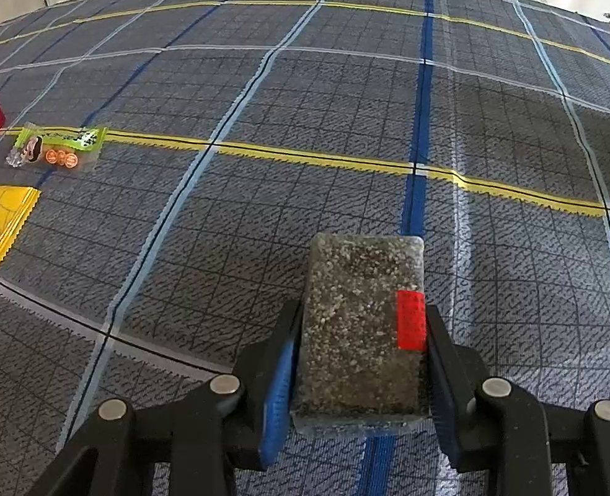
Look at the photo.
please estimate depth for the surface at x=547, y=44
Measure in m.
0.255 m.
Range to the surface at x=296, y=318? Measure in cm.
10.7 cm.
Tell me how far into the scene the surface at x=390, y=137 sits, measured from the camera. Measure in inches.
7.2 in.
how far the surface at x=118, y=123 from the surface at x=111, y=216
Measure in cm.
8.1 cm.
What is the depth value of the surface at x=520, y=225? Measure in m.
0.146 m.
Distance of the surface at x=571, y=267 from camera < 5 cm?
Nope.
